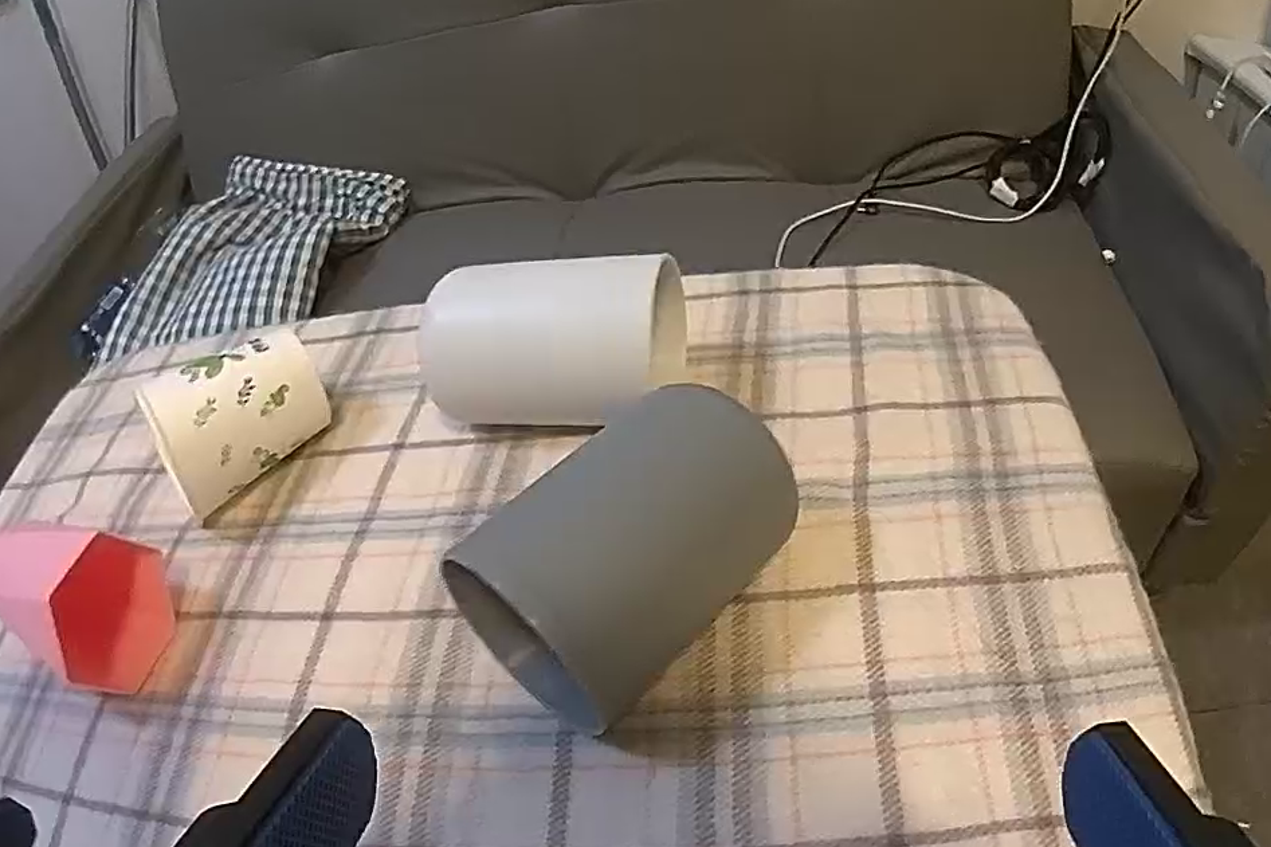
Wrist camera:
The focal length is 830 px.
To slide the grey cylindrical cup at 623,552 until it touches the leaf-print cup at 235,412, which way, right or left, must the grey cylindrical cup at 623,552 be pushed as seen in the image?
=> Left
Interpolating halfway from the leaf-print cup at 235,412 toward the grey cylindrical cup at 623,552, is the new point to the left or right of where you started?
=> Right
